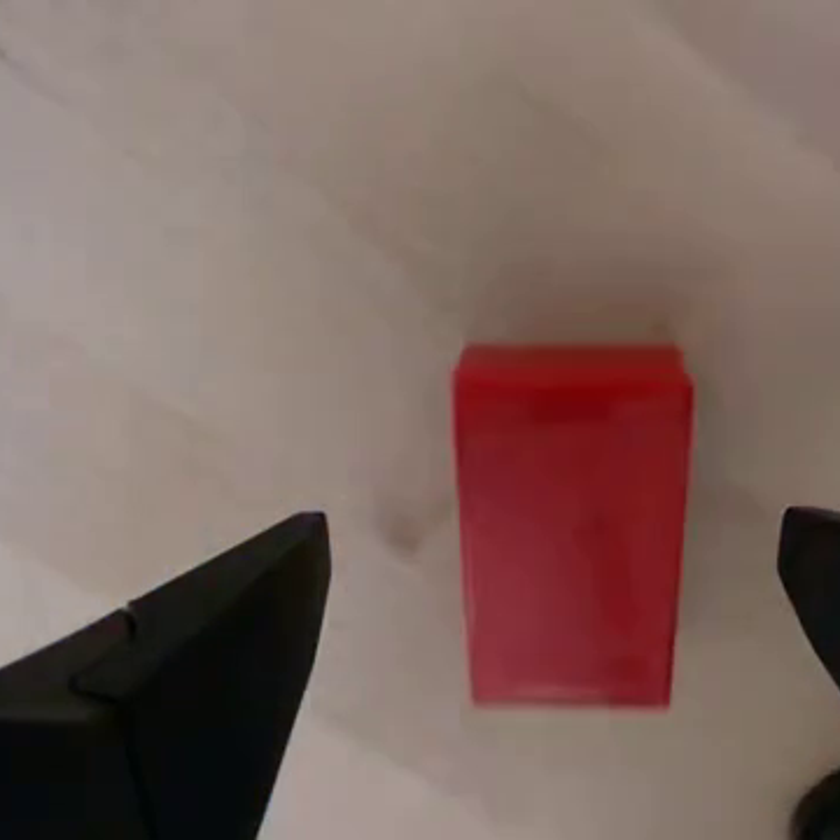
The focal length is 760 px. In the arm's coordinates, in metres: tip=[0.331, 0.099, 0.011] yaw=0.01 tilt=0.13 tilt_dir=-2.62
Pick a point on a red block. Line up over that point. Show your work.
Red block: pixel (572, 519)
Where the gripper would land: (569, 520)
Gap right in the image ≈ 0.001 m
Gap up in the image ≈ 0.001 m
Image right, in the arm's axes = (cos(yaw), sin(yaw)) = (cos(0.01), sin(0.01)) = (1.000, 0.010)
Image up, in the arm's axes = (-sin(yaw), cos(yaw)) = (-0.010, 1.000)
Move = gap right × image right + gap up × image up = 0.001 × (1.000, 0.010) + 0.001 × (-0.010, 1.000) = (0.001, 0.001) m
Target = tip + move = (0.331, 0.099) + (0.001, 0.001) = (0.332, 0.100) m
Distance to move = √(0.001² + 0.001²) = 0.001 m
Lined up already (within 0.02 m)? 0.001 < 0.02, so yes
